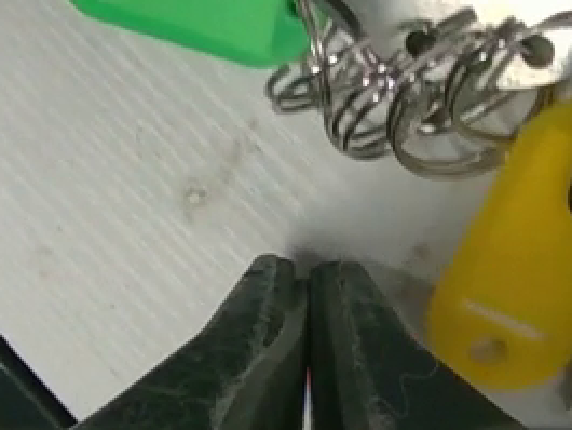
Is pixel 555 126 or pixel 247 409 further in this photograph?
pixel 555 126

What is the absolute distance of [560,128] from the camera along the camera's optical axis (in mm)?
122

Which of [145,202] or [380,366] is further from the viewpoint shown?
[145,202]

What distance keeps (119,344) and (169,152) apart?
0.137 feet

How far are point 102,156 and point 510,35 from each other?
0.247ft

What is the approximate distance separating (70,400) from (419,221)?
0.283 feet

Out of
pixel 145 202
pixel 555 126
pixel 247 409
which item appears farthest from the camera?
pixel 145 202

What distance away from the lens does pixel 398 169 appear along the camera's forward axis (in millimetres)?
140

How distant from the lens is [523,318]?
0.134 m

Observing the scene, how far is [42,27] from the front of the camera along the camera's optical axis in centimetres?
15.9

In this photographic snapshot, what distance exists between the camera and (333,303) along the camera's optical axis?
0.117 m

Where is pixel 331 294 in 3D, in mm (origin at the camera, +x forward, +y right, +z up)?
(123, 6, -10)

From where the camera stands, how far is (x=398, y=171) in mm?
140

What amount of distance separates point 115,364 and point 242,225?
0.143ft

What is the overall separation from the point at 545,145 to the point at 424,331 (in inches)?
1.52

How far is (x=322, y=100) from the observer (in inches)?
5.49

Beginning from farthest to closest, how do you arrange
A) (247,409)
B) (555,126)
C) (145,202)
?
(145,202) → (555,126) → (247,409)

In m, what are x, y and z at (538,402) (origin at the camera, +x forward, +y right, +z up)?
(0.144, 0.039, -0.029)

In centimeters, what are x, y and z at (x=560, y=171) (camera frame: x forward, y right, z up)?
(12.3, 3.7, 0.6)

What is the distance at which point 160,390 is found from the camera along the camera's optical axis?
9.0 cm

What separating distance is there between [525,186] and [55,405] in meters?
0.111

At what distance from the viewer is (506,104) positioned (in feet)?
0.414
